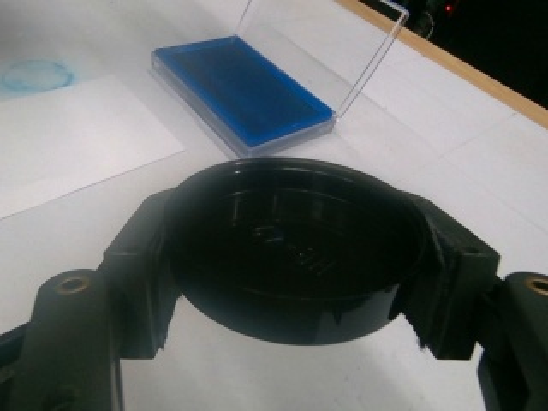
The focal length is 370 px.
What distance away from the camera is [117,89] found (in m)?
0.279

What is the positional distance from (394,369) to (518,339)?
131 mm

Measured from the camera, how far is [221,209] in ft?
0.428

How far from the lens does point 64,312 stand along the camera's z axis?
0.200ft

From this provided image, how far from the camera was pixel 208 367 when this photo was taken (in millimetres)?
162

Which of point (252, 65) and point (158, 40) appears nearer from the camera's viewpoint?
point (252, 65)

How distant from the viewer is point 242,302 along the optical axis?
7.5cm

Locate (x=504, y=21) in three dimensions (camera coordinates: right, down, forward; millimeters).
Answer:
(911, -731, 1522)

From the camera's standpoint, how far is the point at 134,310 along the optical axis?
0.072 m

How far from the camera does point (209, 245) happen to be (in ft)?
0.368

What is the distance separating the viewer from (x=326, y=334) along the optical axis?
0.077 m

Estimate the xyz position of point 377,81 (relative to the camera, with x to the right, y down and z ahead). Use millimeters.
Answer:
(102, -123, 376)

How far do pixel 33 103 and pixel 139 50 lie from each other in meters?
0.111

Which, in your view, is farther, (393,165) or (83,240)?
(393,165)

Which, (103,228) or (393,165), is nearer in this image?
(103,228)

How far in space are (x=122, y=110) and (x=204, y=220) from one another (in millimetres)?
182

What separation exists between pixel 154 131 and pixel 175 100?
0.137ft

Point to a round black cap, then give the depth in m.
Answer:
(293, 245), 0.118 m
